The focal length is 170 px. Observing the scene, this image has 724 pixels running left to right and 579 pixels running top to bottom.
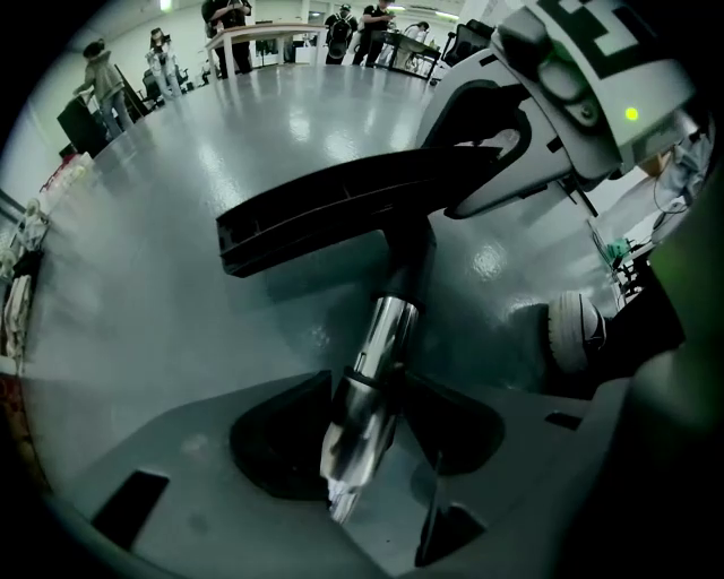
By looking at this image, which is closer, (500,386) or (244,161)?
(500,386)

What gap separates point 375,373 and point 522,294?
22.4 centimetres

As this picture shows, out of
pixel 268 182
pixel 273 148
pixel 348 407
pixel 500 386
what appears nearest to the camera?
pixel 348 407

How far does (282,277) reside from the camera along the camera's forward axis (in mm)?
135

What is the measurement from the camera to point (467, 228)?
19.8 centimetres

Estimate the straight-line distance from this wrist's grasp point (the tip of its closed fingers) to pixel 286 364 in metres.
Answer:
0.066

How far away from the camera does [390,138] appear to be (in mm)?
253

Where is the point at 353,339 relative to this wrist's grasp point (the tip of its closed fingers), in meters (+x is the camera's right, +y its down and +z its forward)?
(-0.018, -0.014, 0.019)

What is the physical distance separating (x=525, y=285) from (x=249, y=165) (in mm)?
412

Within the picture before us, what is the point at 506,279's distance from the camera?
18.3 cm

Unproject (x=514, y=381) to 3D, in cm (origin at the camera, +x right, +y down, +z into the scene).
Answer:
(16.9, 10.7, 14.6)

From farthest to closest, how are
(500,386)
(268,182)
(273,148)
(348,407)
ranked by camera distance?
(273,148)
(268,182)
(500,386)
(348,407)

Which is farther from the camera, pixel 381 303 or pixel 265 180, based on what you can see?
pixel 265 180

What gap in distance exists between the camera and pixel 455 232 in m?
0.190

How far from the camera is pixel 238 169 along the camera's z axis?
168 millimetres

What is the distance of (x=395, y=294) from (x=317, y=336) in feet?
0.216

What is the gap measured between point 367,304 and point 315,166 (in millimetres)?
189

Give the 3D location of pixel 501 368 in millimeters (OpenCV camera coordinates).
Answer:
(147, 87, 148)

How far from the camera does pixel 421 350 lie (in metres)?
0.141

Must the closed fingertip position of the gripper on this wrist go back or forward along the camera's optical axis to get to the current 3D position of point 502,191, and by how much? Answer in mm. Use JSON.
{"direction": "back", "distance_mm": 22}

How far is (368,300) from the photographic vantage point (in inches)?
5.62

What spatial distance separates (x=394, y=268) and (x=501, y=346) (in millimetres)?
156

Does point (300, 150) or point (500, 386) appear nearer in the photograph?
point (500, 386)

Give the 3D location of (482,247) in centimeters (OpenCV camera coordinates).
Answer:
(14.8, -5.3, 19.2)

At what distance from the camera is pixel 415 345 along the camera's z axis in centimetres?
14.1

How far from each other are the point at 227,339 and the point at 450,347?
19.0 cm

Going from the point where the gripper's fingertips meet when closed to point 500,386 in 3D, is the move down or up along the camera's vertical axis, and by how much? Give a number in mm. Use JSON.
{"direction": "down", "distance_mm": 52}
